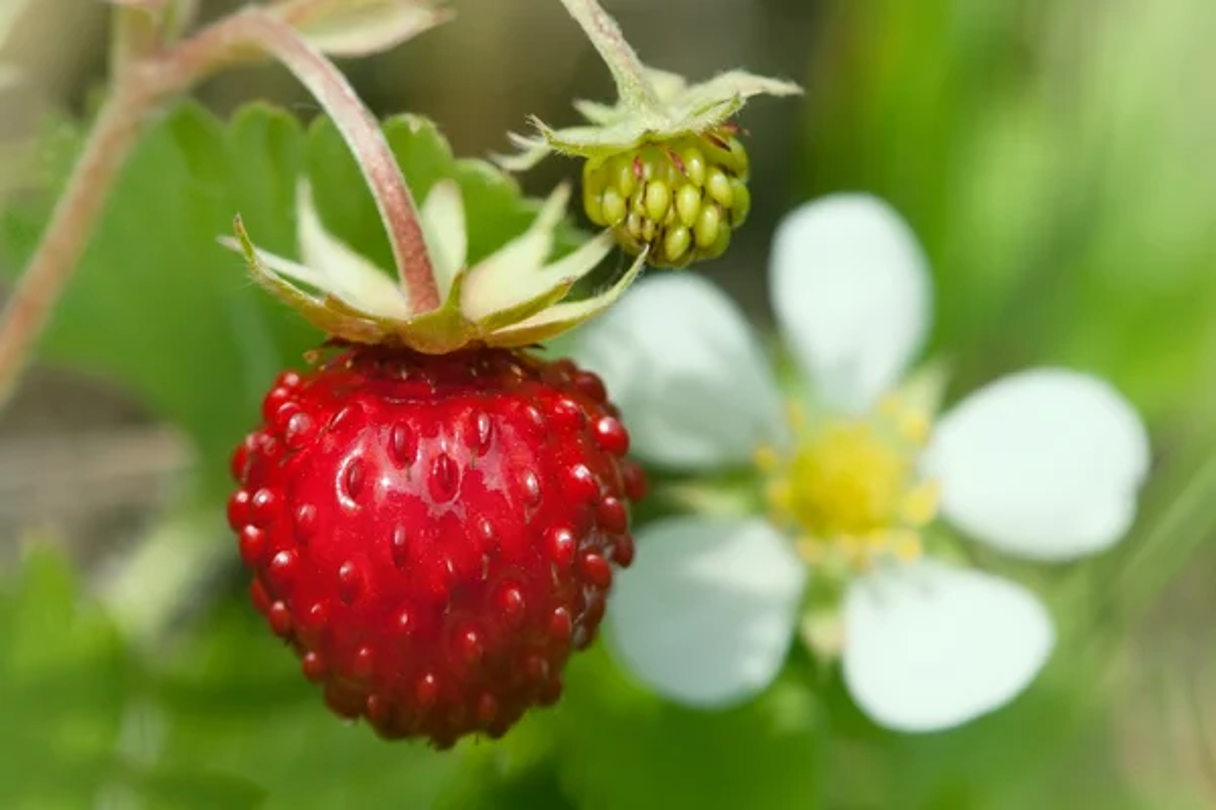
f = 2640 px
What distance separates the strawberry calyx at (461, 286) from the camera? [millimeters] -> 63mm
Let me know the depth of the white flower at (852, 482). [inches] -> 3.4in
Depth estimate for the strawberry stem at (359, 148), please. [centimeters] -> 6.4cm
